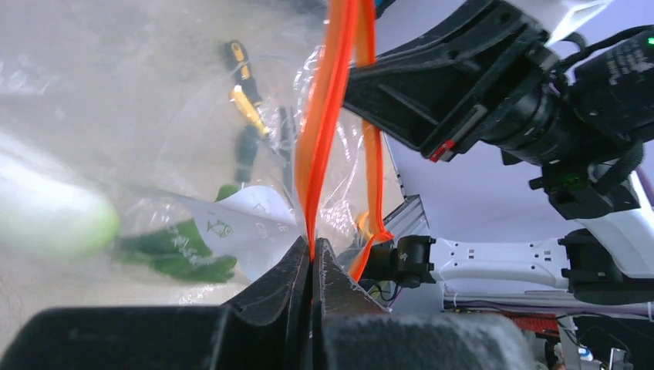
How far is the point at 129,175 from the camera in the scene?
378 millimetres

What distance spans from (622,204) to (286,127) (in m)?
0.456

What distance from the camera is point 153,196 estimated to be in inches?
15.54

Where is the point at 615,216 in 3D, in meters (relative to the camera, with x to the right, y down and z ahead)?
(0.274, 0.029, 0.318)

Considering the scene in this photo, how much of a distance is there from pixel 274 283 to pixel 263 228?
427mm

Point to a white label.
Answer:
[247, 223]

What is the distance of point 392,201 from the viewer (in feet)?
2.653

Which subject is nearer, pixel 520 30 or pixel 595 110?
pixel 520 30

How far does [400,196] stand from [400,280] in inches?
11.94

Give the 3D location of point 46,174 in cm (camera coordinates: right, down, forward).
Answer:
(-27.9, -1.2, 32.2)

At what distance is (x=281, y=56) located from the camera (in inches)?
23.56

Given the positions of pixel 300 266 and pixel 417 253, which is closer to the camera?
pixel 300 266

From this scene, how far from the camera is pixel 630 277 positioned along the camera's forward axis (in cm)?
40.6

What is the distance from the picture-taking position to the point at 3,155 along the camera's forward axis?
0.990 feet

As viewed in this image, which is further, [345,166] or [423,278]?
[345,166]

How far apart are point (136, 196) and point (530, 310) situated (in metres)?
0.861

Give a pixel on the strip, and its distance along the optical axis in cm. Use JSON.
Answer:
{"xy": [311, 245], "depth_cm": 12.7}

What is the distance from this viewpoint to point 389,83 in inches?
8.12

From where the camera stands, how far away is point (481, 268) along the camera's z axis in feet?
1.703
